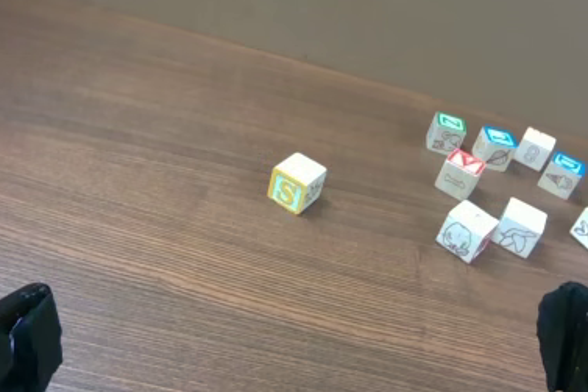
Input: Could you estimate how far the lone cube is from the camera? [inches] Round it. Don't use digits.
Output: fourteen inches
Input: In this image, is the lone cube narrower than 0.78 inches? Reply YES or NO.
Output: NO
